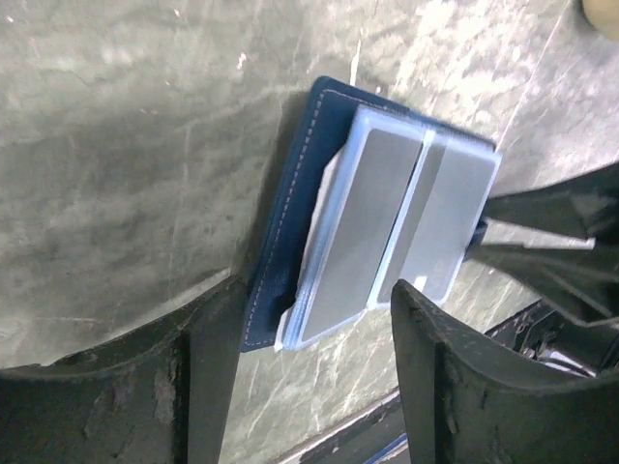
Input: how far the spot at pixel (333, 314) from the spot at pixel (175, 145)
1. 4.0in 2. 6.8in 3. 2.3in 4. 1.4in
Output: 1. 4.0in
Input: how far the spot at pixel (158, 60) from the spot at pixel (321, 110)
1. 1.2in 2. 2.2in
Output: 2. 2.2in
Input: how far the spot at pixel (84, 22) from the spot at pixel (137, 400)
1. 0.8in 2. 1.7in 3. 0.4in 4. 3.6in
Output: 4. 3.6in
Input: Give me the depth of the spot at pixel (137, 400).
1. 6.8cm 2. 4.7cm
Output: 1. 6.8cm
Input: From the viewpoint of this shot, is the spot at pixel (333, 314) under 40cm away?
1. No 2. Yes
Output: 2. Yes
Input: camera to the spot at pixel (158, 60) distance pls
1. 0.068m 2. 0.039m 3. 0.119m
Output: 3. 0.119m
